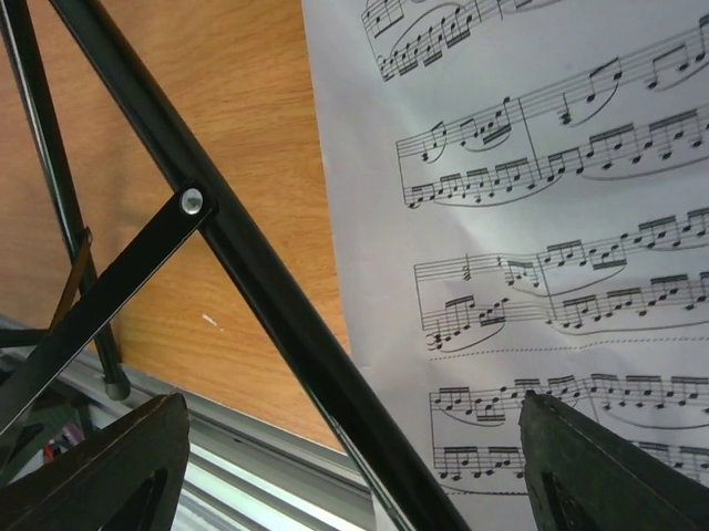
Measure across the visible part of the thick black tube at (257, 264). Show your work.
Physical size ~ 1.2 cm
Edge pixels: (233, 282), (274, 253)
Size in the image = sqrt((274 - 233)**2 + (282 - 253)**2) = 50 px
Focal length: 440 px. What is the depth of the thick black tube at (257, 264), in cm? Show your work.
Distance from the camera = focal length * physical size / size in the image = 440 * 1.2 / 50 = 10.6 cm
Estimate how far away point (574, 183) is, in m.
0.124
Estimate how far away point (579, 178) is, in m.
0.123
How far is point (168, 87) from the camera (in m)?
0.232
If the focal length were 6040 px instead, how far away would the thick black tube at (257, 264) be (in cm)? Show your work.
Distance from the camera = focal length * physical size / size in the image = 6040 * 1.2 / 50 = 145.0 cm
